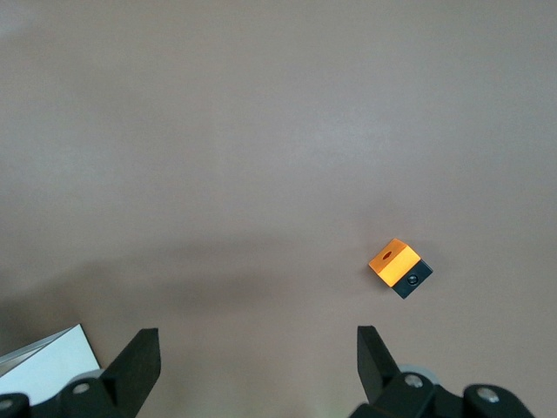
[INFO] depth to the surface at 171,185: 64.9 cm
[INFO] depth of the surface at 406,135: 62.8 cm
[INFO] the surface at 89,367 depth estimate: 65.5 cm
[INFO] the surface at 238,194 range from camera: 64.8 cm
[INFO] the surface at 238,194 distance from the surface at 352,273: 26.7 cm
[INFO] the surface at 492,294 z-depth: 65.3 cm
